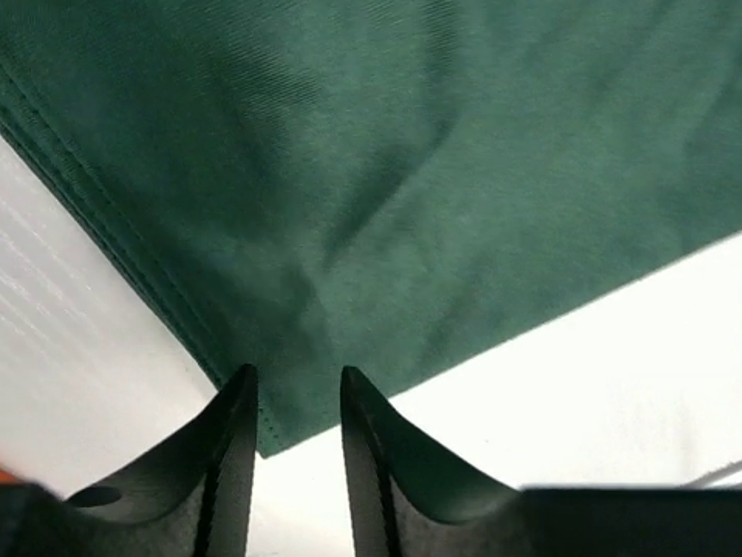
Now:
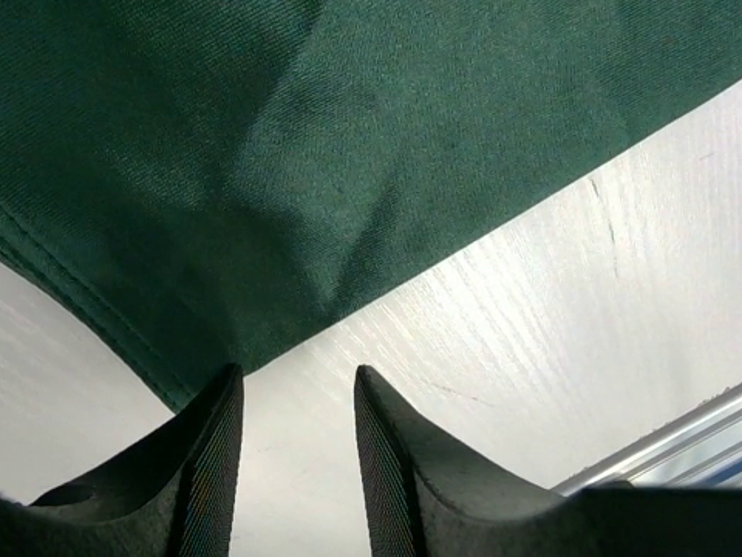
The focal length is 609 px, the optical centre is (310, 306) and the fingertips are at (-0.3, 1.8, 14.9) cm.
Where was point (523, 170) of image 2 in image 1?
[586, 268]
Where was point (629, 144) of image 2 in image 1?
[682, 256]
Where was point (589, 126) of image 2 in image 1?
[649, 238]
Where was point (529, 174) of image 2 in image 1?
[591, 271]
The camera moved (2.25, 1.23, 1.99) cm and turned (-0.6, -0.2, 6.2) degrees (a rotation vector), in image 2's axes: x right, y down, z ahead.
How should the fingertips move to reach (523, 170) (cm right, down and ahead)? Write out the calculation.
Same point in image 1: (586, 268)
Lens distortion: small
With the camera's turn undone = (586, 268) rotated by (0.6, 0.2, -6.2) degrees = (583, 232)
Shift in y = 232 − 170 = 62 px
Pixels from centre = 232 − 306 = -74 px
Depth = (focal length × move down − pixels from centre × move ahead) ÷ shift = (609 × 1.23 − (-74) × 1.99) ÷ 62 = (749.07 − (-147.26)) ÷ 62 = 896.33 ÷ 62 = 14.5 cm
Right of the camera = (x − centre x) × depth ÷ focal length = (523 − 310) × 14.5 ÷ 609 = 5.1 cm
Down from the camera = (y − centre y) × depth ÷ focal length = (170 − 306) × 14.5 ÷ 609 = -3.2 cm
From the fingertips = (right, down, depth) − fingertips = (5.1, -3.2, 14.5) − (-0.3, 1.8, 14.9) = (5.4, -5.0, -0.4) cm
Is that point where the fingertips would close? no
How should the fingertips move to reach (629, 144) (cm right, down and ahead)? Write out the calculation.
Same point in image 1: (682, 256)
Lens distortion: small
With the camera's turn undone = (682, 256) rotated by (0.6, 0.2, -6.2) degrees = (677, 209)
Shift in y = 209 − 144 = 65 px
Pixels from centre = 209 − 306 = -97 px
Depth = (focal length × move down − pixels from centre × move ahead) ÷ shift = (609 × 1.23 − (-97) × 1.99) ÷ 65 = (749.07 − (-193.03)) ÷ 65 = 942.1 ÷ 65 = 14.5 cm
Right of the camera = (x − centre x) × depth ÷ focal length = (629 − 310) × 14.5 ÷ 609 = 7.6 cm
Down from the camera = (y − centre y) × depth ÷ focal length = (144 − 306) × 14.5 ÷ 609 = -3.9 cm
From the fingertips = (right, down, depth) − fingertips = (7.6, -3.9, 14.5) − (-0.3, 1.8, 14.9) = (7.9, -5.7, -0.4) cm
Is that point where the fingertips would close? no
